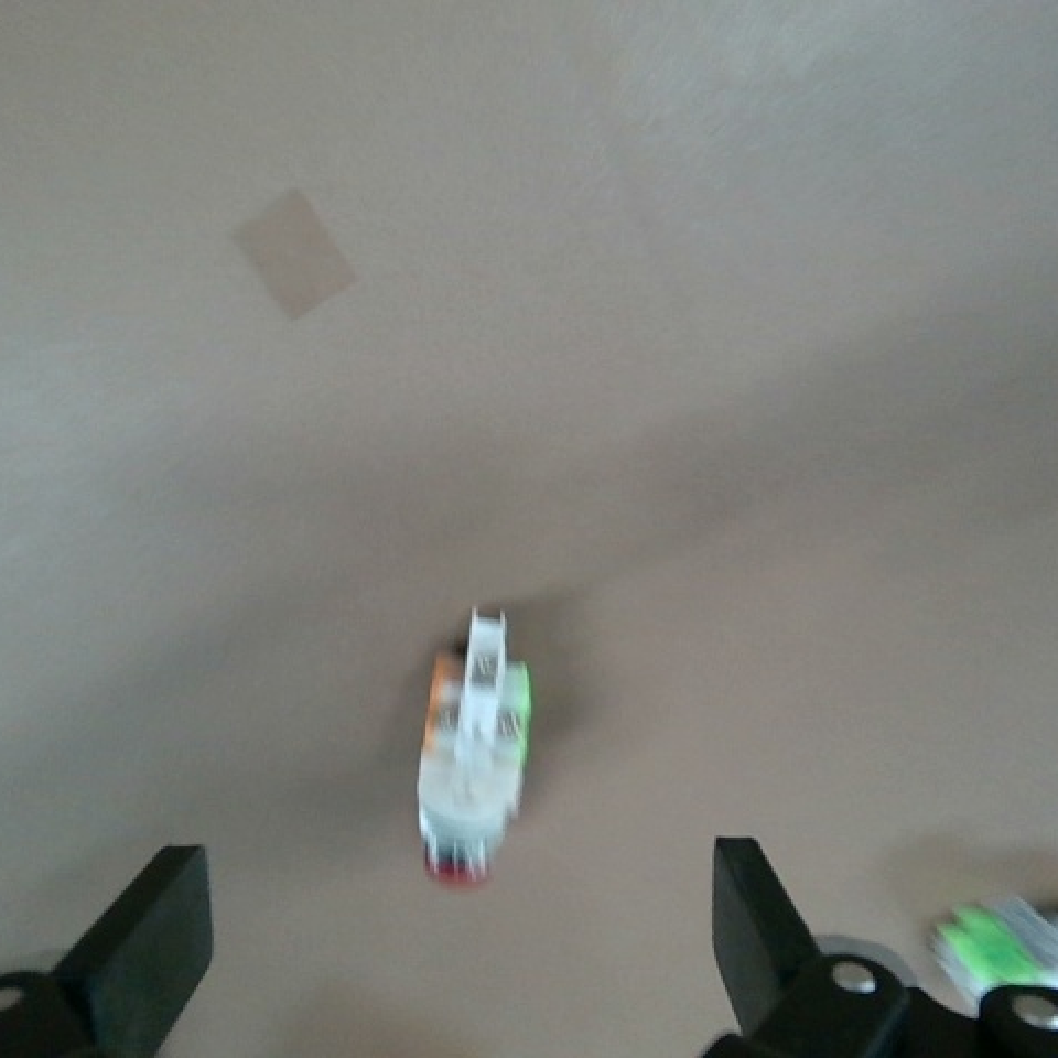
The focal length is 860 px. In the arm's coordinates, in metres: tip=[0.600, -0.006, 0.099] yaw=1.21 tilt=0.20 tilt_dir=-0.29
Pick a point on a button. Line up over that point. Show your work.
Button: at (468, 763)
Spot straight below the gripper: (480, 654)
Error right in the image ≈ -0.005 m
Error up in the image ≈ -0.031 m
Image right, in the arm's axes = (cos(yaw), sin(yaw)) = (cos(1.21), sin(1.21)) = (0.353, 0.936)
Image up, in the arm's axes = (-sin(yaw), cos(yaw)) = (-0.936, 0.353)
Move = error right * image right + error up * image up = -0.005 * (0.353, 0.936) + (-0.031) * (-0.936, 0.353) = (0.027, -0.016) m
Goal = tip + move = (0.600, -0.006) + (0.027, -0.016) = (0.627, -0.022) m
Length of the move = sqrt(0.027^2 + (-0.016)^2) = 0.031 m
Already lined up (within 0.02 m)? 0.031 >= 0.02, so no
